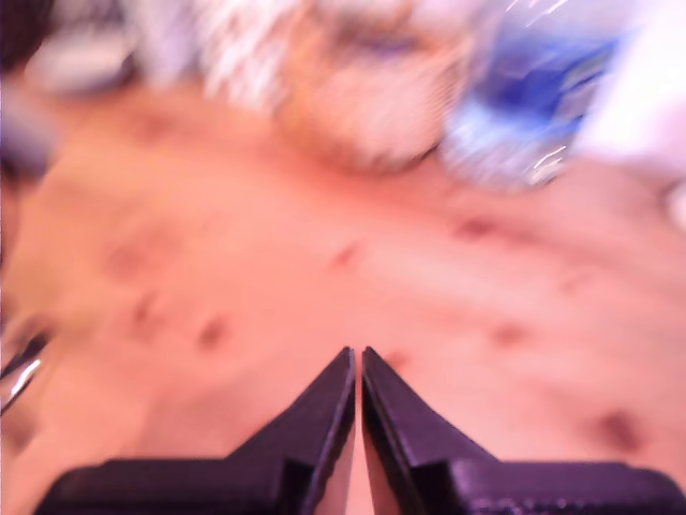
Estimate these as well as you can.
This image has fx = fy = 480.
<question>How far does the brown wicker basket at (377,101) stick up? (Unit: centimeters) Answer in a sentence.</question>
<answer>Its top is 13.2 cm up.</answer>
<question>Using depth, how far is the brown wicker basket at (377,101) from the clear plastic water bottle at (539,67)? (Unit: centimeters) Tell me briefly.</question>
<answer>Roughly 15.9 cm.</answer>
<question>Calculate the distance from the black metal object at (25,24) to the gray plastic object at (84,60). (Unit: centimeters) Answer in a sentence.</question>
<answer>It comes to 11.9 cm.</answer>
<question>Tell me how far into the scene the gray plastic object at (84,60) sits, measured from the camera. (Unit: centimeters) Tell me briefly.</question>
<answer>Around 69.3 cm.</answer>
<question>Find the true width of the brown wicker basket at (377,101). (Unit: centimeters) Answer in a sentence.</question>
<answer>My estimate is 19.5 cm.</answer>
